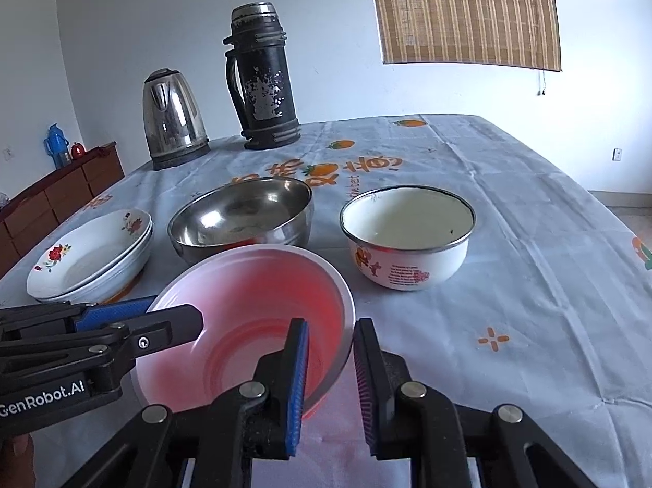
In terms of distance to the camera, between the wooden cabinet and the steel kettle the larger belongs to the wooden cabinet.
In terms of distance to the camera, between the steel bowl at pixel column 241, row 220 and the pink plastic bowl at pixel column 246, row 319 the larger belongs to the steel bowl.
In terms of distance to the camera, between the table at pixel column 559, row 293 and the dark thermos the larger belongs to the dark thermos.
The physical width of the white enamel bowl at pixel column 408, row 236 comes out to 8.4 cm.
